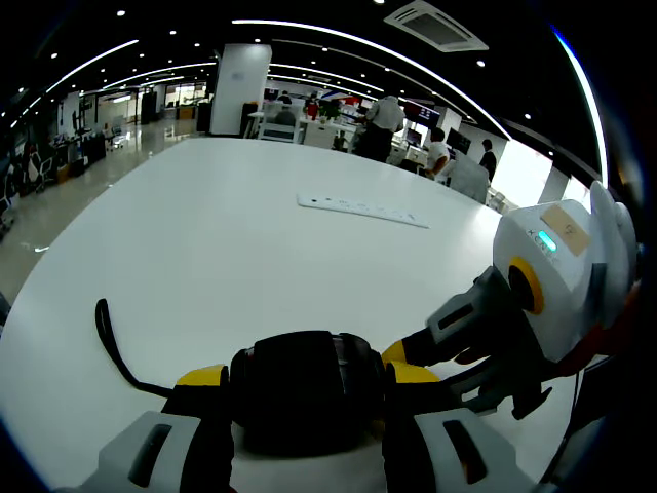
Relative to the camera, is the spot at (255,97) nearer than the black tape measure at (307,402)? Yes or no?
no

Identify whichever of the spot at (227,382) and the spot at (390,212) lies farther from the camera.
spot at (390,212)

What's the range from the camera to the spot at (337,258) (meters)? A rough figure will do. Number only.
0.28

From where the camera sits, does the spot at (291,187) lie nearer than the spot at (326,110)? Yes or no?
yes

